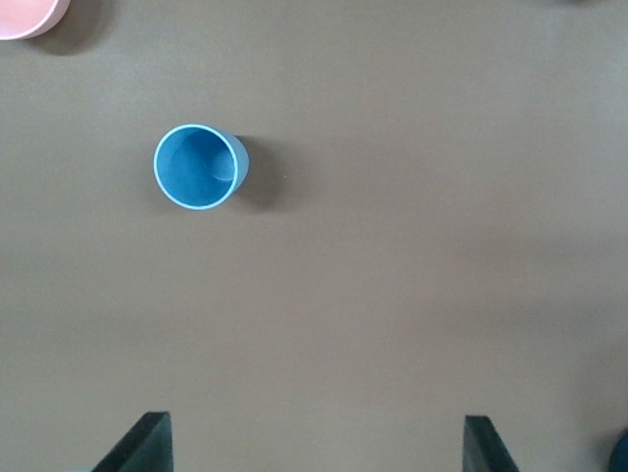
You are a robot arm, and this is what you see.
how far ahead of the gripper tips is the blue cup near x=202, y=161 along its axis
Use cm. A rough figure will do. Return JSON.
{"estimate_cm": 40}
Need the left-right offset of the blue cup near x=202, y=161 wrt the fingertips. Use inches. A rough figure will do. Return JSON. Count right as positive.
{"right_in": -6}
